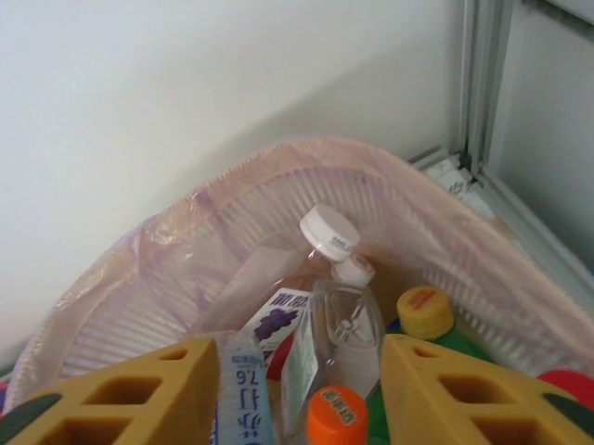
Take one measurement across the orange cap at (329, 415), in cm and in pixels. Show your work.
True span ≈ 2.9 cm
Opposite edges: (307, 415), (367, 415)
Span in the image = 367 - 307 = 60 px
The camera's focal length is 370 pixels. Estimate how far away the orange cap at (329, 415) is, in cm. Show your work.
Distance = focal length * true span / span in the image = 370 * 2.9 / 60 = 17.9 cm
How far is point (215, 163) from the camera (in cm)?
46.2
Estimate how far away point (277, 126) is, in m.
0.452
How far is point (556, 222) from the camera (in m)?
0.504
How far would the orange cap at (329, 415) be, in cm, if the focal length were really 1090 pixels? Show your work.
Distance = focal length * true span / span in the image = 1090 * 2.9 / 60 = 52.7 cm
